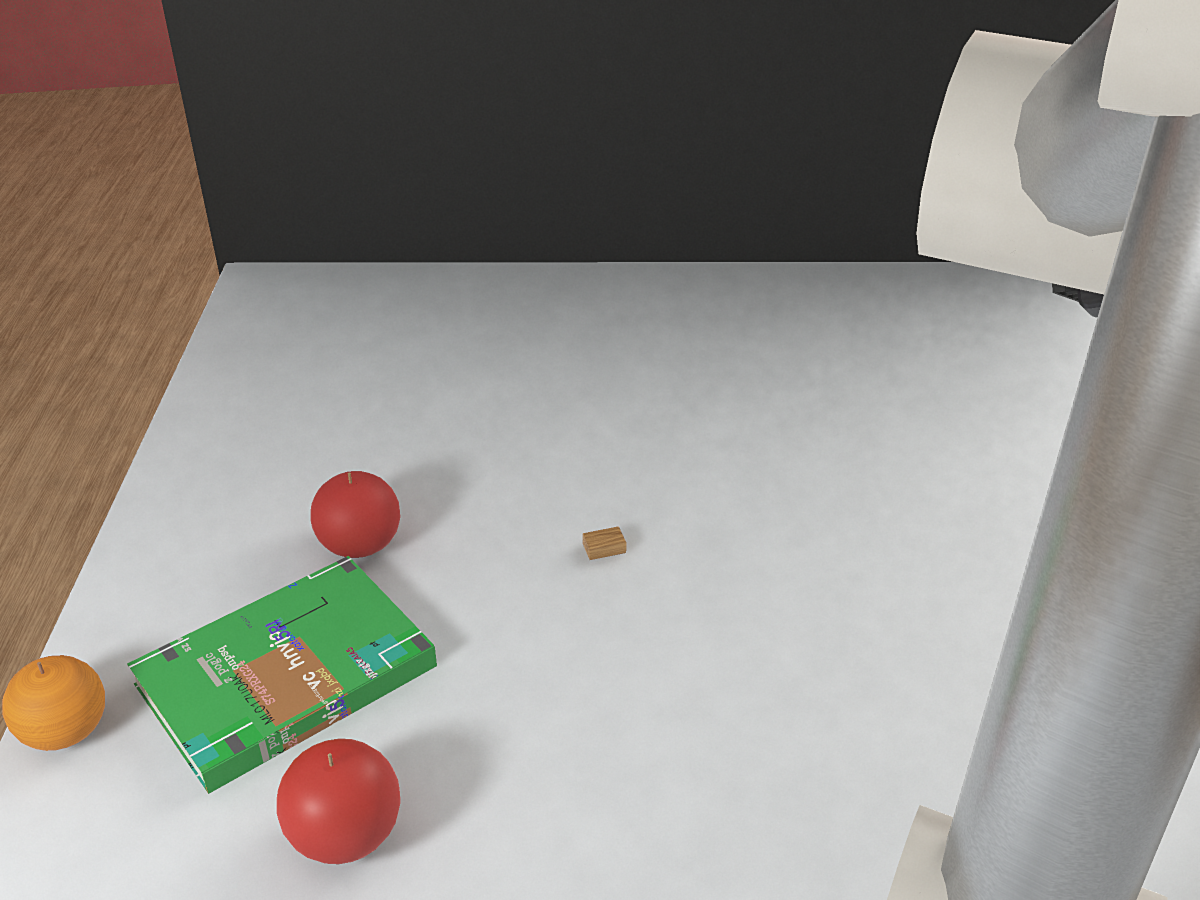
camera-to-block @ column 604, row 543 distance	1.091 m
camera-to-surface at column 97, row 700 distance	0.919 m
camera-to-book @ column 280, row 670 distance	0.962 m
